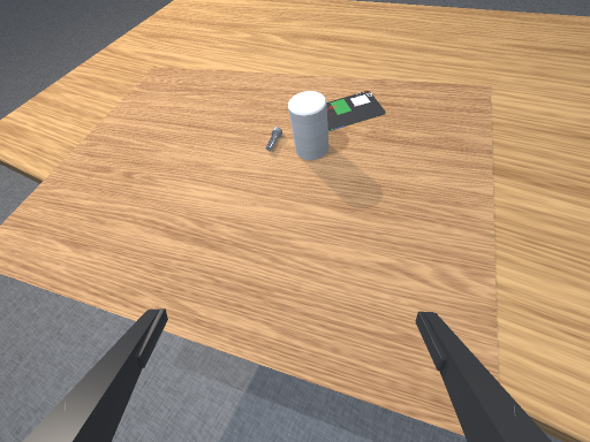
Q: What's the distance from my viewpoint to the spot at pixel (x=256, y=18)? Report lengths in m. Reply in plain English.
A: Along the camera's viewing axis, the spot at pixel (x=256, y=18) is 0.574 m out.
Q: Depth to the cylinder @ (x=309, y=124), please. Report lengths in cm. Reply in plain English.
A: The camera is separated from the cylinder @ (x=309, y=124) by 30.4 cm.
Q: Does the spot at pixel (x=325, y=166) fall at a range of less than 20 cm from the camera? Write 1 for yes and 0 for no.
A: 0
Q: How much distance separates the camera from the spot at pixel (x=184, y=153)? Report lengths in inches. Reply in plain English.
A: From where the picture was taken, the spot at pixel (x=184, y=153) is about 15.1 in away.
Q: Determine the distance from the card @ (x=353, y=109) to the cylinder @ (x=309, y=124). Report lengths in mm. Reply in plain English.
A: Going straight from the card @ (x=353, y=109) to the cylinder @ (x=309, y=124) covers 111 mm.
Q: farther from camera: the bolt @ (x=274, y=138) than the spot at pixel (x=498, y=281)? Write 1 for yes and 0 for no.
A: 1
